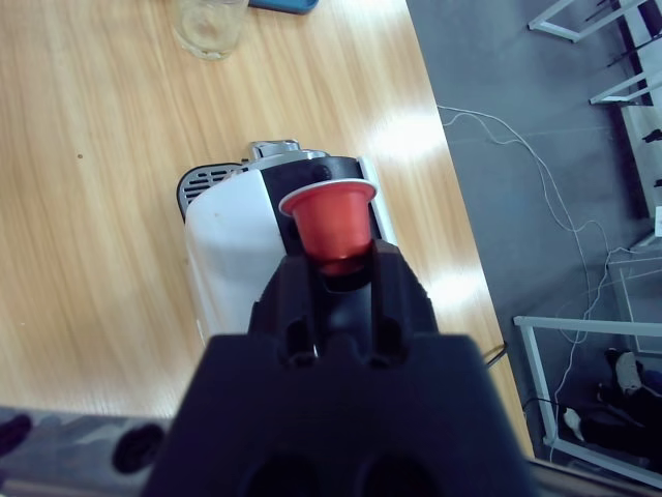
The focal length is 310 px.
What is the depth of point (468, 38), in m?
1.749
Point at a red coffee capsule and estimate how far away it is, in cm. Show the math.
Pixel: (328, 217)
Edge pixels: (327, 181), (327, 274)
Apparent span = 274 - 181 = 93 px
Physical span ≈ 3.3 cm
Depth = focal length * physical span / apparent span = 310 * 3.3 / 93 = 11.0 cm
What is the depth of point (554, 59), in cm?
220.5
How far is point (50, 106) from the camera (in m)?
0.259
